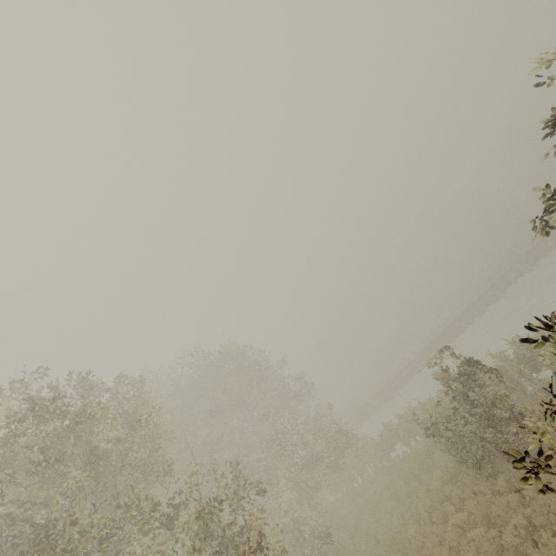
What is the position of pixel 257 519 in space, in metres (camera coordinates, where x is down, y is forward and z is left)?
(6.28, 7.25, 0.53)

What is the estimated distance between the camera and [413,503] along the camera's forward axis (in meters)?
13.1

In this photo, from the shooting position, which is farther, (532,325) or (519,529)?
(519,529)

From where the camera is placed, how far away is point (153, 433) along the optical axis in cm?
1042

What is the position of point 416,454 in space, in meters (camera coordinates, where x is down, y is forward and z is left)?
(10.19, 16.03, -7.99)

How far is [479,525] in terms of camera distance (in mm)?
9117

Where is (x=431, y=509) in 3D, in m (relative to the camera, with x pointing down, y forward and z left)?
(9.75, 11.71, -6.46)

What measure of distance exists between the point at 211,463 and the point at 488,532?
1185cm

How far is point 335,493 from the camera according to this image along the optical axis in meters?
21.0

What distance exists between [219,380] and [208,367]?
53.6 inches

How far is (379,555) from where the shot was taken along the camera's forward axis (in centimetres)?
1216

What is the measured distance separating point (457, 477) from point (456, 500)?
151 centimetres

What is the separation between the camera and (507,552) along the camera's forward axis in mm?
7902

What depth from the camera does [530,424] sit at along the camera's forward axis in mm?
3396

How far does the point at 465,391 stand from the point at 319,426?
17.2 metres

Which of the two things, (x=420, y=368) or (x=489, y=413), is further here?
(x=420, y=368)

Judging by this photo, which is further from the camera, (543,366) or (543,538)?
(543,366)

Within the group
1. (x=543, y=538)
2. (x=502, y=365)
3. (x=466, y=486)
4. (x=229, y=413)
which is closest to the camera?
(x=543, y=538)

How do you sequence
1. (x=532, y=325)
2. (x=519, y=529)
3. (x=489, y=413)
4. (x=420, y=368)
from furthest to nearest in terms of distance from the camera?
(x=420, y=368)
(x=489, y=413)
(x=519, y=529)
(x=532, y=325)
